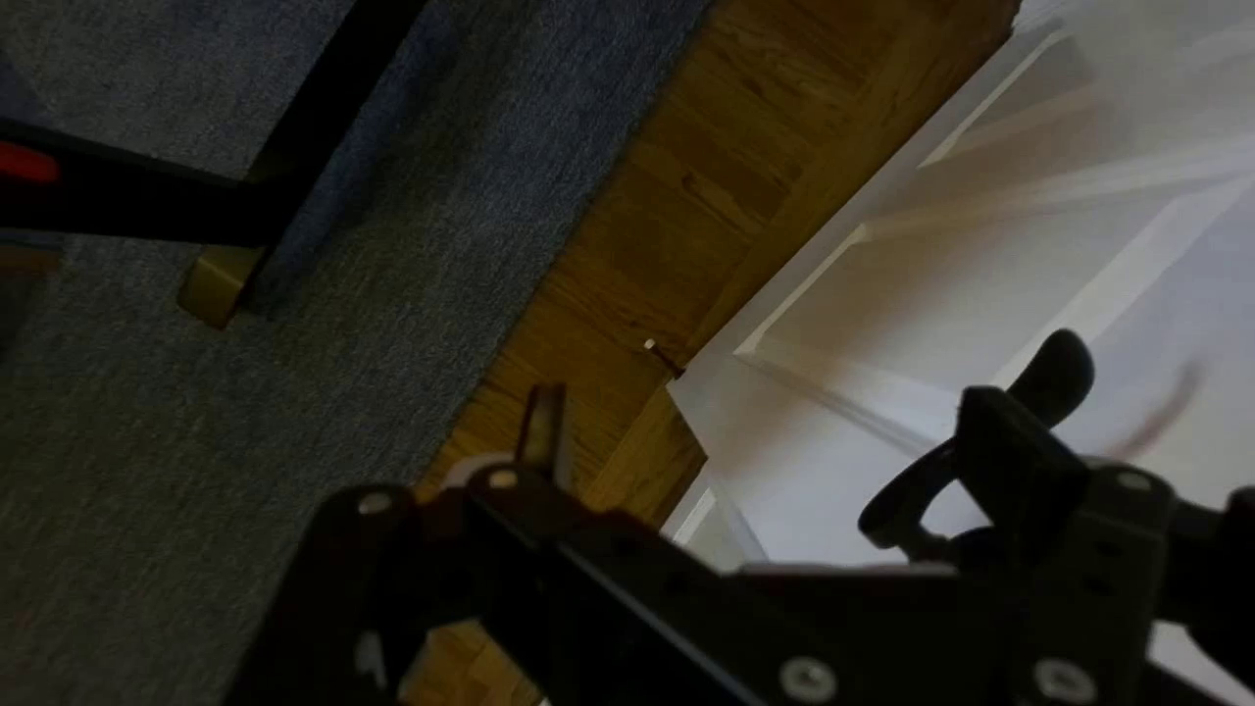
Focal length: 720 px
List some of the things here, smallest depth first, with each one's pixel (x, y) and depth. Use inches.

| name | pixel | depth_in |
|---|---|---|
| black furniture leg | [50, 180] | 22.3 |
| gray rug | [162, 471] | 46.3 |

